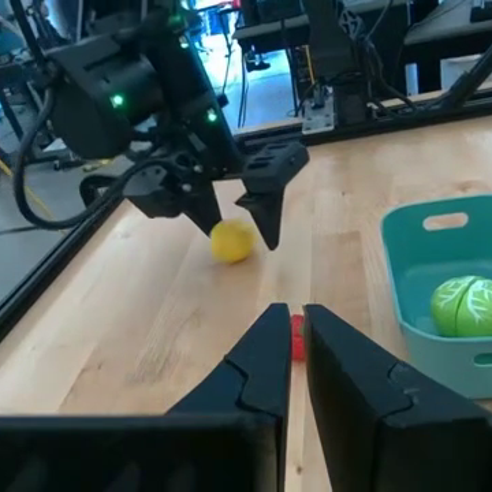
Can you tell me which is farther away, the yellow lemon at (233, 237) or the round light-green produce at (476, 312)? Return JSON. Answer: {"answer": "yellow lemon"}
